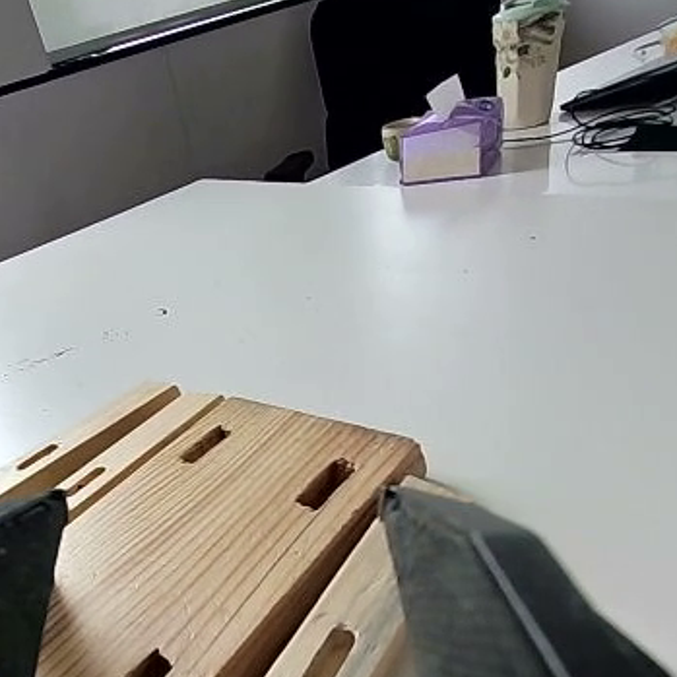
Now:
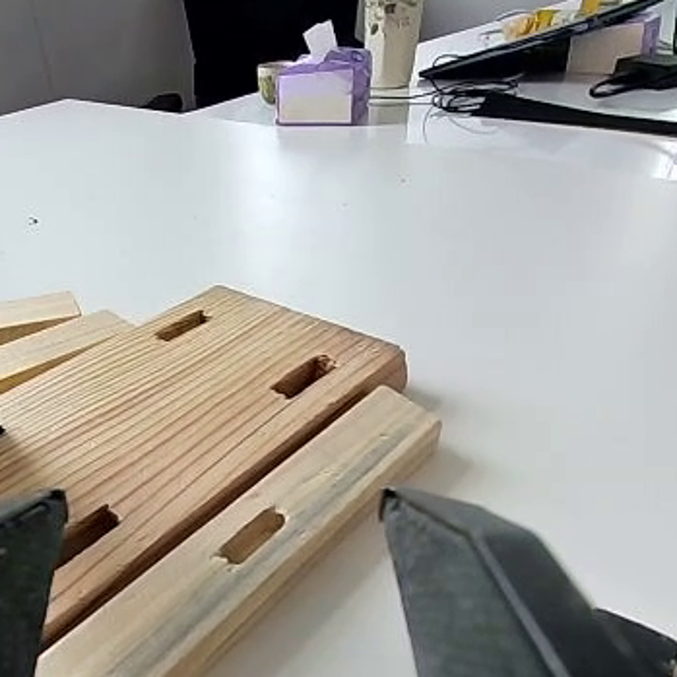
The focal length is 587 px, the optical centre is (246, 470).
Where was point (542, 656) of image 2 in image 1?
on the gripper
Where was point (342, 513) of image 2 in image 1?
hidden
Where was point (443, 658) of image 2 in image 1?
on the gripper
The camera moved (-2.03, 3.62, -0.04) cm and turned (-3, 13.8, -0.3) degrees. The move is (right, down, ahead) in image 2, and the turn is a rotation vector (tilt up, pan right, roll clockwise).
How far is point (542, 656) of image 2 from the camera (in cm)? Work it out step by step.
In image 1: it moves with the camera, so can't triangulate
Estimated depth ≈ 5.7 cm
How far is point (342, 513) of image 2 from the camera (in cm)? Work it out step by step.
In image 1: hidden, so can't triangulate
Estimated depth ≈ 19.7 cm
